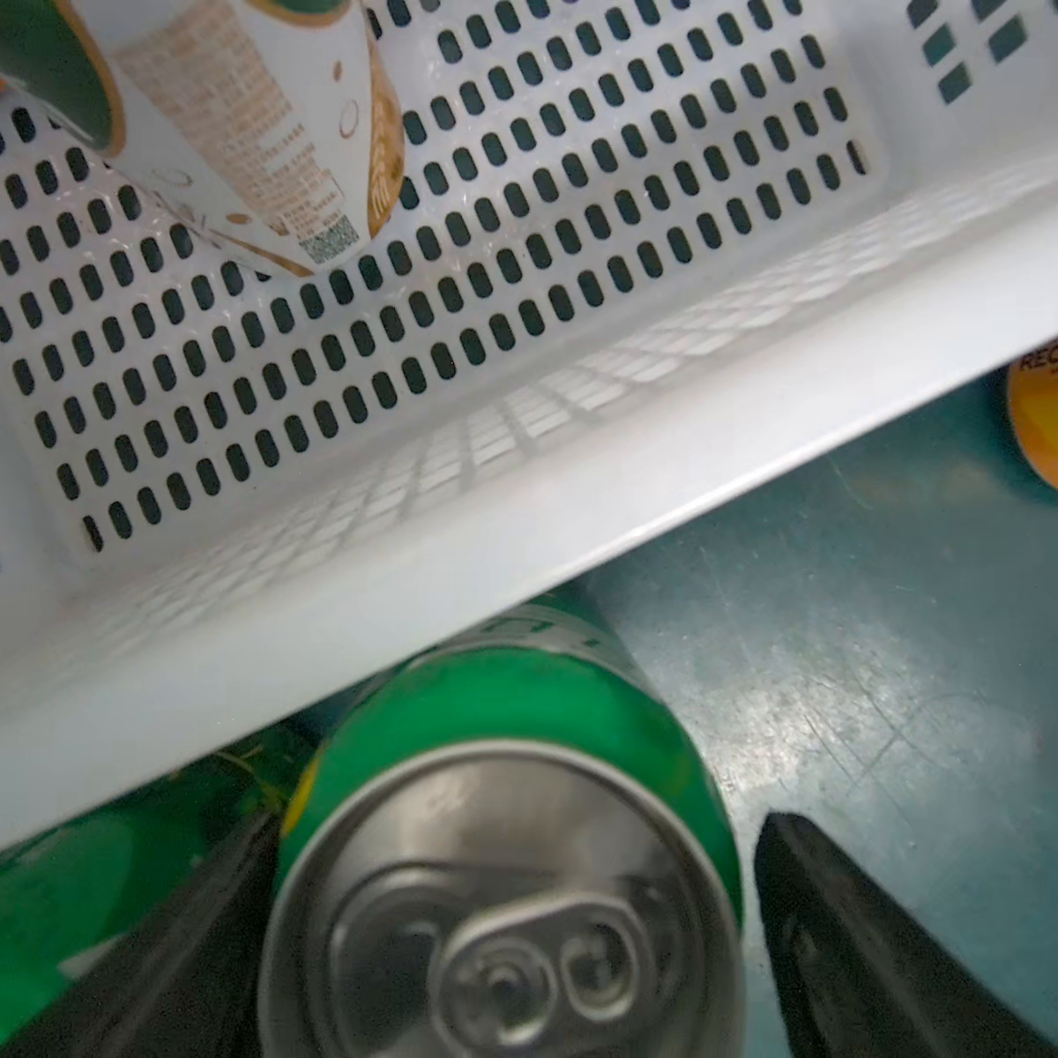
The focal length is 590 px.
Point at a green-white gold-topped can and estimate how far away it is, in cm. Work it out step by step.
Position in the image: (510, 872)
Endpoints: (285, 825), (728, 825)
Apparent span = 728 - 285 = 443 px
Real span: about 5.7 cm
Distance from the camera = focal length * real span / apparent span = 590 * 5.7 / 443 = 7.6 cm
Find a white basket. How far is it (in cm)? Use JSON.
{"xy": [98, 490], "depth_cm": 17.0}
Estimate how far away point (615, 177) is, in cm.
16.8
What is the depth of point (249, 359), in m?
0.171
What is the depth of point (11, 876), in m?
0.101
